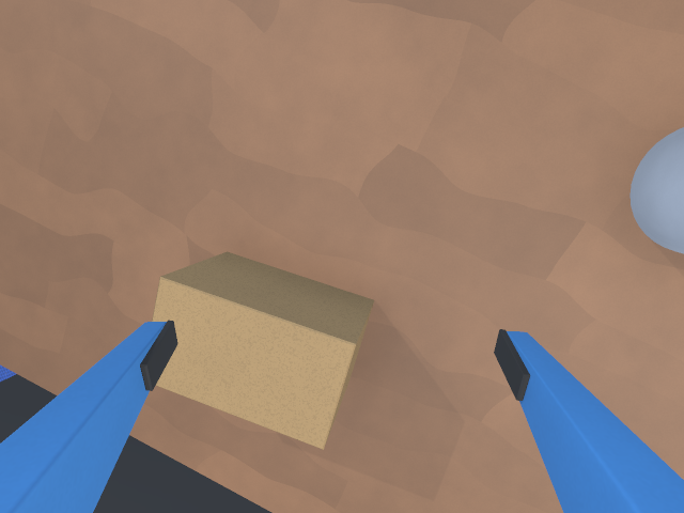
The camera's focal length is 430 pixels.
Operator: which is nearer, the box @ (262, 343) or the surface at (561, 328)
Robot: That would be the box @ (262, 343).
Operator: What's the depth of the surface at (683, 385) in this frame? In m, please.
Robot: Its depth is about 0.258 meters.
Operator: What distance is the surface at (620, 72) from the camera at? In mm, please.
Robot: Approximately 235 millimeters.
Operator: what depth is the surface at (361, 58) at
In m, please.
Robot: The camera is 0.260 meters from the surface at (361, 58).
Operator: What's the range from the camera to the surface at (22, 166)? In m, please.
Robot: Somewhere near 0.319 meters.
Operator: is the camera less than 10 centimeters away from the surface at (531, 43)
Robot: no
